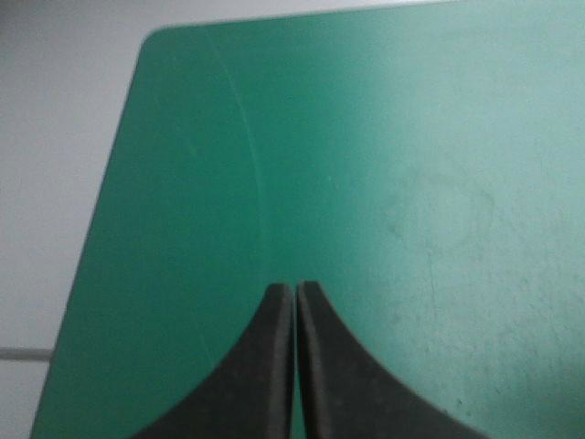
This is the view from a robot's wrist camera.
range to the spot at pixel column 371, row 264: 41.6cm
how much farther the spot at pixel column 26, row 207 is than the spot at pixel column 415, row 387: 16.2cm
d(the spot at pixel column 64, row 258, the spot at pixel column 371, row 264): 32.7cm
dist the spot at pixel column 429, row 336 to the spot at pixel column 26, row 207: 46.1cm
